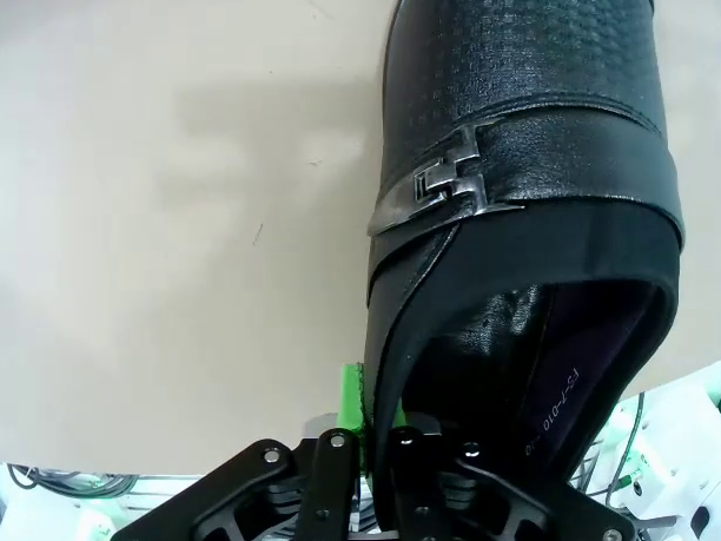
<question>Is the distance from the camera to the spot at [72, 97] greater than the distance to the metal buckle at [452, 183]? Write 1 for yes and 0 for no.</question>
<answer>1</answer>
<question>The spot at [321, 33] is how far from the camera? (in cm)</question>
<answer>14.2 centimetres</answer>
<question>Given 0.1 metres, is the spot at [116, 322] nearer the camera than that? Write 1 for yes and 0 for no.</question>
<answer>0</answer>
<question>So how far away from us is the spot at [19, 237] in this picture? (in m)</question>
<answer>0.154 metres</answer>
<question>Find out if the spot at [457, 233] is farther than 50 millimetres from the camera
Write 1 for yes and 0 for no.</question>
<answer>1</answer>
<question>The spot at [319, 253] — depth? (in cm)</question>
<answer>17.2 centimetres</answer>
